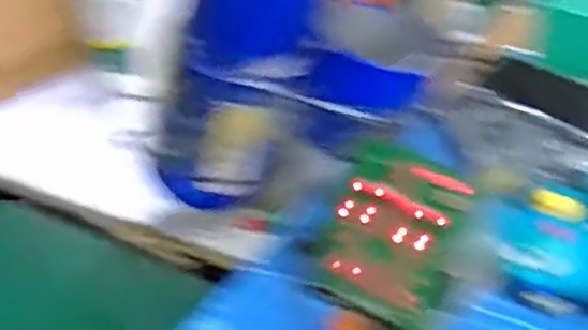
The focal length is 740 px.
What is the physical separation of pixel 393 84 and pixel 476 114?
16.3 cm

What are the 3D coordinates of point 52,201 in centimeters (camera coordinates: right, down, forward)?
(-21.4, 3.3, 66.8)

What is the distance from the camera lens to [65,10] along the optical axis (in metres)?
0.788

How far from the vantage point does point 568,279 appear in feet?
1.532

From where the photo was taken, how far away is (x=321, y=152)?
534 millimetres

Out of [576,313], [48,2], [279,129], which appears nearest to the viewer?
[576,313]

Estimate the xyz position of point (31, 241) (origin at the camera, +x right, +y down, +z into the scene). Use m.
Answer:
(-0.217, 0.063, 0.627)

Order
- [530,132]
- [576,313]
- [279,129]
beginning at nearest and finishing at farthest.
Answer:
[576,313] → [279,129] → [530,132]

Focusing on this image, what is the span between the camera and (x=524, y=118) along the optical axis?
628 millimetres

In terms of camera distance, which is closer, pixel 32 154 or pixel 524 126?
pixel 524 126

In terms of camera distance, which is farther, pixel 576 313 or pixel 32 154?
pixel 32 154

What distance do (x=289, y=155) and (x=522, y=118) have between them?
0.223 metres

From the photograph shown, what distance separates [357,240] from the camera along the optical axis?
1.538 ft

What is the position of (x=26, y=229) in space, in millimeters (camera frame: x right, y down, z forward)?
(-225, 54, 636)

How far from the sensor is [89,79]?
822 millimetres

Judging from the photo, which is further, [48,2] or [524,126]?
[48,2]

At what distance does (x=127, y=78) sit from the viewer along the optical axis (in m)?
0.823

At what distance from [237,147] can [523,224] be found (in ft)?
0.668

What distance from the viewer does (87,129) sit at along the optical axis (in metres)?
0.830

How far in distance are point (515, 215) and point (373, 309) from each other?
4.77 inches

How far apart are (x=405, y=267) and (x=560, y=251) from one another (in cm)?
11.2

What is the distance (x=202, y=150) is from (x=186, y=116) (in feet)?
0.096

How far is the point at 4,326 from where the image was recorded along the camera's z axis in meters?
0.552
